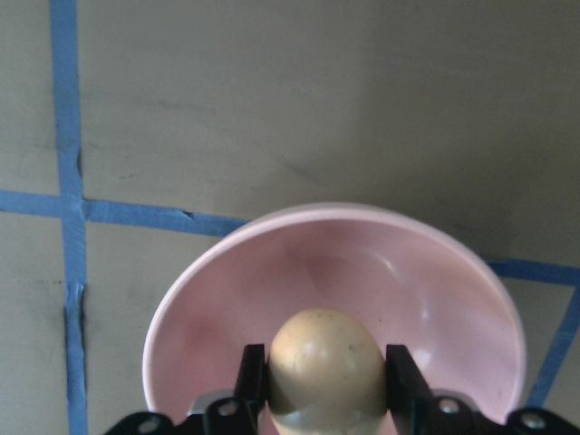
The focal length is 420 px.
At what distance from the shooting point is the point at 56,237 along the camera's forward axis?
0.587 feet

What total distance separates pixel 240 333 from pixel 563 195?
5.75 inches

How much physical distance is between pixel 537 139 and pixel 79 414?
248 mm

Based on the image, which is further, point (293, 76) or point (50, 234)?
point (50, 234)

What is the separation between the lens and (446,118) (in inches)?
6.38

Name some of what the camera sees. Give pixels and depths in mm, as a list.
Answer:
- egg [326,362]: 134 mm

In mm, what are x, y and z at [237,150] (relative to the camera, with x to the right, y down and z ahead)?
(-22, -26, 166)

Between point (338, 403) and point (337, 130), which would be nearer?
point (338, 403)

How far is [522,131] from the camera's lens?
0.16 m

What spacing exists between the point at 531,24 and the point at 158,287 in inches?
7.15

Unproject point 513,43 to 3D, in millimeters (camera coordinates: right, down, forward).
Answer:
(80, -63, 153)

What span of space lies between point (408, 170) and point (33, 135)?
149mm

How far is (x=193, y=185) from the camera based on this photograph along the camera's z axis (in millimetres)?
170

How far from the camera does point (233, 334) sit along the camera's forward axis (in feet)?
0.58

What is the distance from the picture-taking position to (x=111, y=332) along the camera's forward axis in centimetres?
19.5

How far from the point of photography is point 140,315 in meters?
0.19

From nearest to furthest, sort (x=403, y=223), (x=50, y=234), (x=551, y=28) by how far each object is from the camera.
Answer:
(x=403, y=223), (x=551, y=28), (x=50, y=234)

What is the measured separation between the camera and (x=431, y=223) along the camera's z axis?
0.580 ft
